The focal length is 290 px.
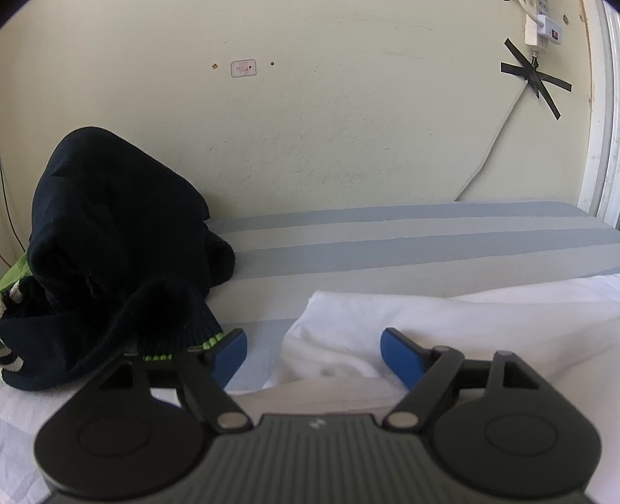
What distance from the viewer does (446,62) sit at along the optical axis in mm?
338

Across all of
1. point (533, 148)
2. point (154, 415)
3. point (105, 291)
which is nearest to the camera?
point (154, 415)

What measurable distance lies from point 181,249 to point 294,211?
9.09 inches

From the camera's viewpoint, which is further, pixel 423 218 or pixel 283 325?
pixel 423 218

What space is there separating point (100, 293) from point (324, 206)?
33.4cm

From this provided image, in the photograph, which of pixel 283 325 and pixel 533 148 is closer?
pixel 283 325

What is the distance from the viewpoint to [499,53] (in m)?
0.32

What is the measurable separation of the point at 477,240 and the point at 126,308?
35.0 cm

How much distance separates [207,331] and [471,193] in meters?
0.48

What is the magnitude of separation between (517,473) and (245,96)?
1.417 feet

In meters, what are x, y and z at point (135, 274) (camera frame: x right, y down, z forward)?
(-0.144, 0.009, 0.204)

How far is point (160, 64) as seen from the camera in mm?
297

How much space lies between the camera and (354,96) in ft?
1.18

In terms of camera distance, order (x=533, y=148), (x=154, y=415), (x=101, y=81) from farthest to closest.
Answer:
(x=533, y=148) → (x=101, y=81) → (x=154, y=415)

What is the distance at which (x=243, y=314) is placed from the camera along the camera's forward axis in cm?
22.1

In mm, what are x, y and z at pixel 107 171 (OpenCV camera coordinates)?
(-193, -86, 212)

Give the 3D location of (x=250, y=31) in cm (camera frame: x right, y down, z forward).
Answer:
(-8.6, -31.5, 29.5)

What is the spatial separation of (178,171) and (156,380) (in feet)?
1.25

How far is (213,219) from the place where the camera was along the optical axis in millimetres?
420

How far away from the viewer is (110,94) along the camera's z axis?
30.1 cm

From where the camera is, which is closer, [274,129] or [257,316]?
[257,316]

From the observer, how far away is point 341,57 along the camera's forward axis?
1.081 feet

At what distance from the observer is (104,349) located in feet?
0.52
